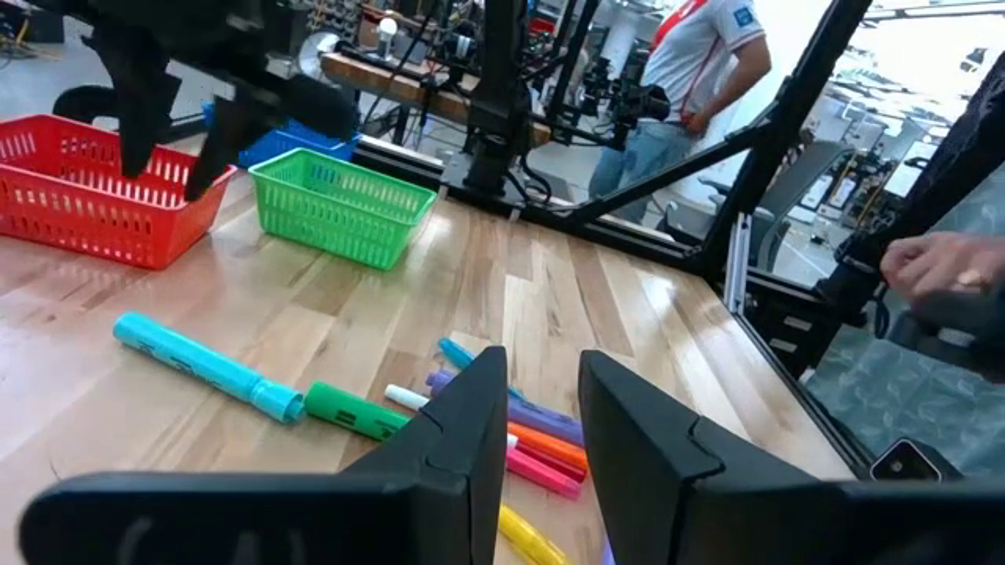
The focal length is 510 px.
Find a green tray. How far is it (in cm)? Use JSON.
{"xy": [336, 206], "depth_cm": 45.1}
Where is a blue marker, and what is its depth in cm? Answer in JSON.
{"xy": [137, 330], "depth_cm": 29.9}
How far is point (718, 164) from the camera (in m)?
0.767
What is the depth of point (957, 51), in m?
2.884
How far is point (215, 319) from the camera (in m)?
0.354
